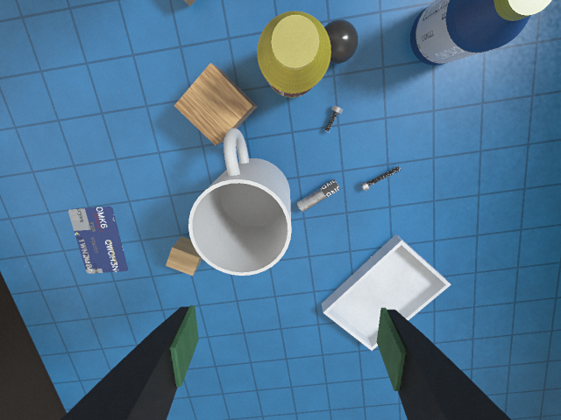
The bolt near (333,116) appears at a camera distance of 32.9 cm.
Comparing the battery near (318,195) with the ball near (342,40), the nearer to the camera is the ball.
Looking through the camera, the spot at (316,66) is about 22.3 cm away.
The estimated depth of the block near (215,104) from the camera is 28.6 cm.
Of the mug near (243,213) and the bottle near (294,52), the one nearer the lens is the bottle.
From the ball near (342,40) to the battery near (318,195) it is 15.2 cm.
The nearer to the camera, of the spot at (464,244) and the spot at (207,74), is the spot at (207,74).
